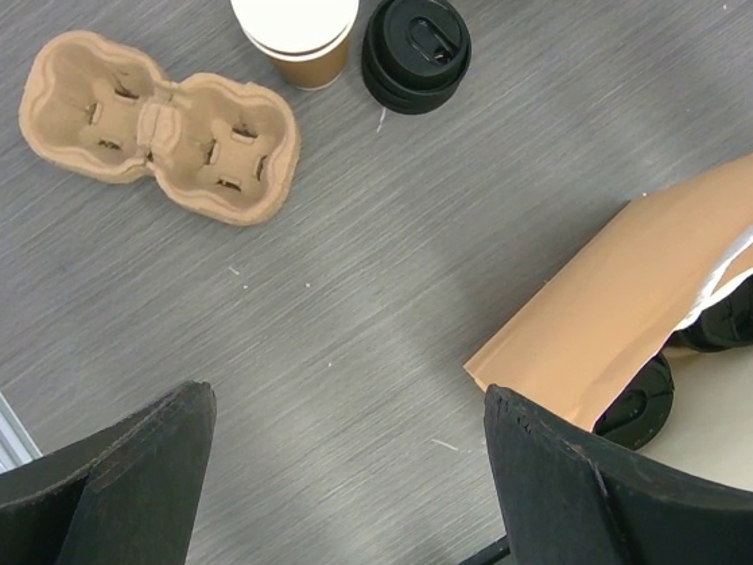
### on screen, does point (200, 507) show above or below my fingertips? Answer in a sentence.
In the picture, point (200, 507) is below the fingertips.

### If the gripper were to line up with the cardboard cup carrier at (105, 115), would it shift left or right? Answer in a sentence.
In this image, the cardboard cup carrier at (105, 115) sits on the gripper's left.

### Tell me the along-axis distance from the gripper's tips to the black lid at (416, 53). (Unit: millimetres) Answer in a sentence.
In the pointing direction, the distance still to close between the jaws and the black lid at (416, 53) is 348 mm.

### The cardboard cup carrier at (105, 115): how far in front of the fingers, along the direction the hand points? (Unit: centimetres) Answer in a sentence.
The fingertips would draw level with the cardboard cup carrier at (105, 115) after a forward move of 34.3 cm.

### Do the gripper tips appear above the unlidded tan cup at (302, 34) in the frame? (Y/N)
N.

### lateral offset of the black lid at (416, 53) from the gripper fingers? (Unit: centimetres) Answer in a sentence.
The sideways correction needed to align the end effector with the black lid at (416, 53) is 5.2 cm to the right.

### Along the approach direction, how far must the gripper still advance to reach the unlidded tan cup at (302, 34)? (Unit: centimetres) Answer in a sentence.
The approach depth from the fingertips to the unlidded tan cup at (302, 34) is about 30.1 cm.

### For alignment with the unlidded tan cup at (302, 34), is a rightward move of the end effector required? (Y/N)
N

